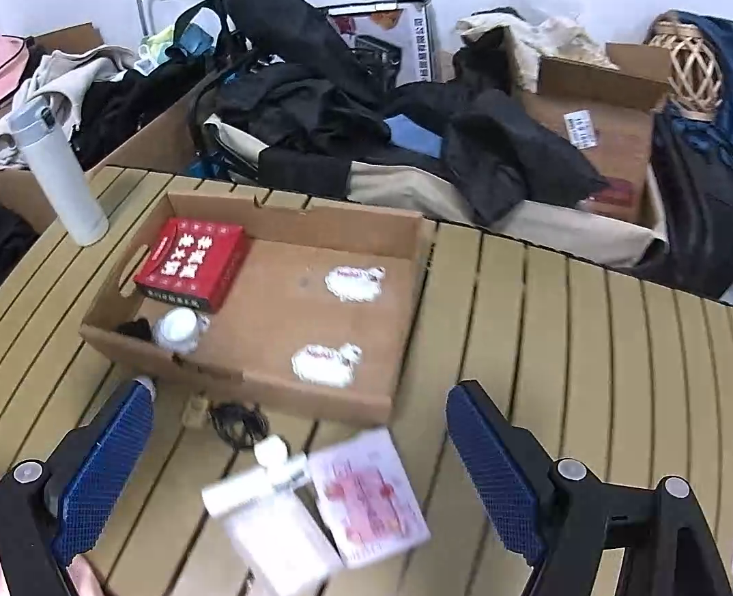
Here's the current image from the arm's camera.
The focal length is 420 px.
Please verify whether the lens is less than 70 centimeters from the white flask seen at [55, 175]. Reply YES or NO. YES
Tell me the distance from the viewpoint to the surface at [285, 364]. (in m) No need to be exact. ~0.41 meters
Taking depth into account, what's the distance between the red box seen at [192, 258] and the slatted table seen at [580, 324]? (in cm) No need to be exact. ~45 centimeters
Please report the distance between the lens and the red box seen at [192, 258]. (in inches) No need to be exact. ~17 inches
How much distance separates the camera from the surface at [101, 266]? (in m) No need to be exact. ~0.48 meters
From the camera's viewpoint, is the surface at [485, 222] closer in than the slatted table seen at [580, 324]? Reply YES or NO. NO
